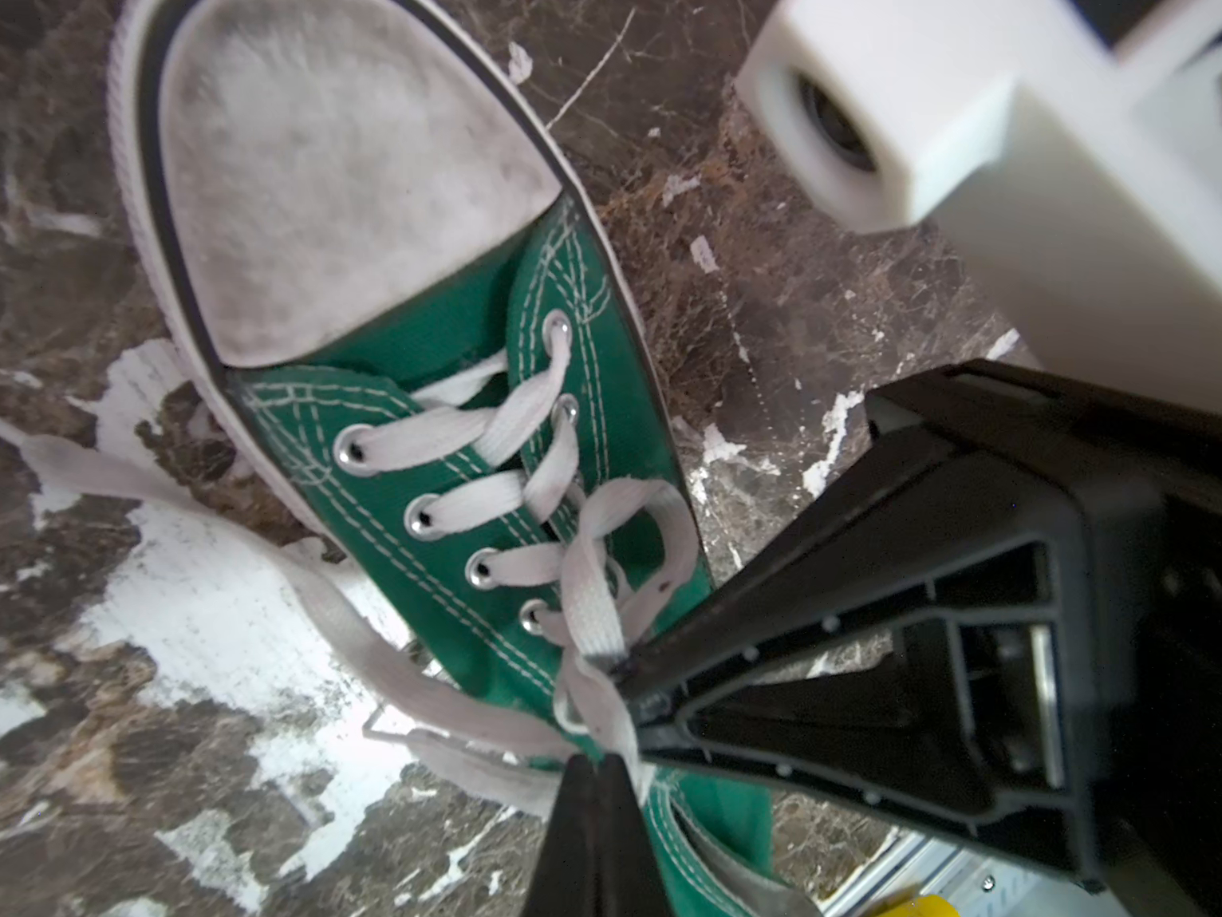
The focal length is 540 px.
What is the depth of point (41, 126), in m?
0.102
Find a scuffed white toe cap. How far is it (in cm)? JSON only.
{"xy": [353, 167], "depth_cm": 8.9}
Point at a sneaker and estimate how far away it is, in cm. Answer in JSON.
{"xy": [391, 287], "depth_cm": 9.5}
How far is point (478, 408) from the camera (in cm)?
11.0
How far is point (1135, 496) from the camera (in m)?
0.068
